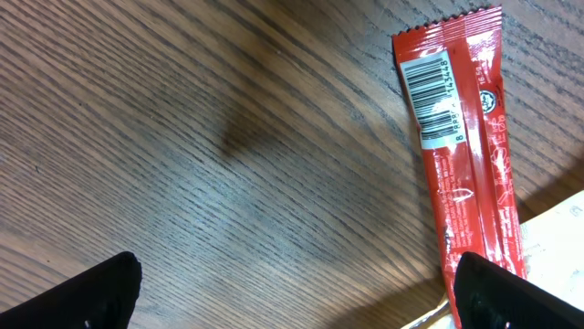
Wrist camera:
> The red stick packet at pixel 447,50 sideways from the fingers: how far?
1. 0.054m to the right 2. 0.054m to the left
1
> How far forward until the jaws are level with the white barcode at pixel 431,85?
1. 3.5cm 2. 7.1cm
1
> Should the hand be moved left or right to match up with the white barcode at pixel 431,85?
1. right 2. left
1
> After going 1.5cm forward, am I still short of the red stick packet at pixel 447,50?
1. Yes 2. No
1
